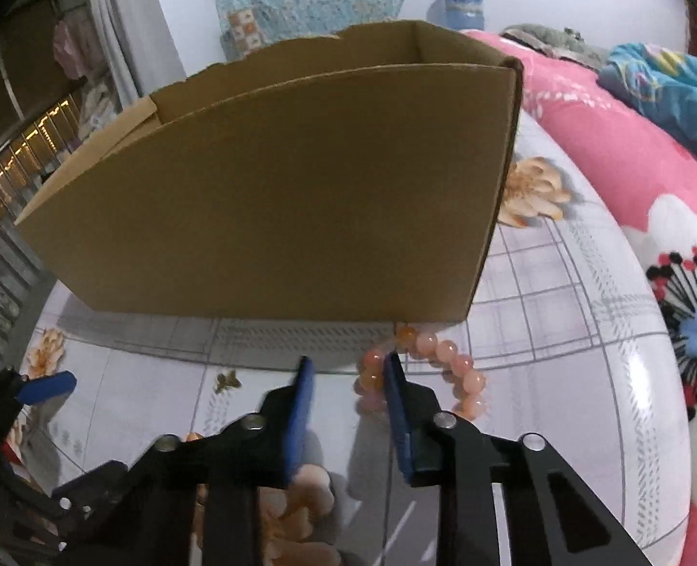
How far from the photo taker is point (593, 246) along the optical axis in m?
0.122

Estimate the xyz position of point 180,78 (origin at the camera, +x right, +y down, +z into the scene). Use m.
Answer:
(-0.966, -1.189, 1.200)

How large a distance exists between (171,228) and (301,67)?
0.700 feet

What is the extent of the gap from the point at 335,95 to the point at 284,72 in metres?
0.232

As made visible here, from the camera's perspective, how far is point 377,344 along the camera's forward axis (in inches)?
5.29

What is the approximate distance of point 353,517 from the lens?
9.0 centimetres

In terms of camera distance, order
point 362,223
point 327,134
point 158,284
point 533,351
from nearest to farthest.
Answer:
point 327,134 → point 362,223 → point 533,351 → point 158,284

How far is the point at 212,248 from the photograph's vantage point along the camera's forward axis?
4.09 inches

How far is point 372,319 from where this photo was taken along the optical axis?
0.137 meters

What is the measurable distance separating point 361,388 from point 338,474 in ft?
0.129

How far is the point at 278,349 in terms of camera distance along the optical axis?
0.465ft

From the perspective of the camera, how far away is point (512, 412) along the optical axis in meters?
0.098

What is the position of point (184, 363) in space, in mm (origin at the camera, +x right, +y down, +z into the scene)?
(-93, 45, 146)

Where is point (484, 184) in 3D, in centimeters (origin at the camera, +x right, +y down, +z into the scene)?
(3.6, -2.6, 7.0)

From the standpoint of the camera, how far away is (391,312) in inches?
5.13

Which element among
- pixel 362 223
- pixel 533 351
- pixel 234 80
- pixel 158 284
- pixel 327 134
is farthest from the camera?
pixel 234 80

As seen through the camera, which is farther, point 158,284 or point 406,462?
point 158,284

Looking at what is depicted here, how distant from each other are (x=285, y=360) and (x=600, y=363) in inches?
5.77

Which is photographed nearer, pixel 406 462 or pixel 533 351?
pixel 406 462

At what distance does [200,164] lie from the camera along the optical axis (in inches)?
2.81

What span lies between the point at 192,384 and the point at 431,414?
4.88 inches

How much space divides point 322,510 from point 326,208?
0.113 m
